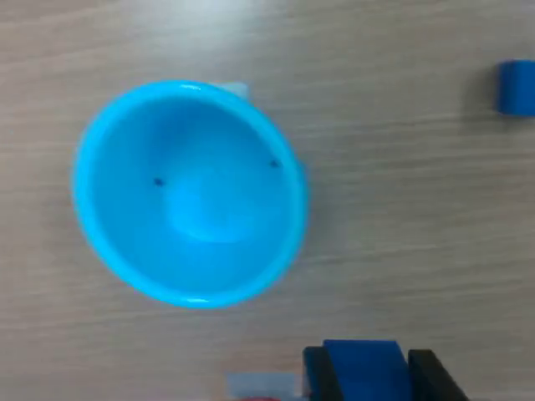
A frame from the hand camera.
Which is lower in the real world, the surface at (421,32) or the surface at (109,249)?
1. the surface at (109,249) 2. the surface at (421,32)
2
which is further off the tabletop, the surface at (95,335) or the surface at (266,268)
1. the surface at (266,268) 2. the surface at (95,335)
1
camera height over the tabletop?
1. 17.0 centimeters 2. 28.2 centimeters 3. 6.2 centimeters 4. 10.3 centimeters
2
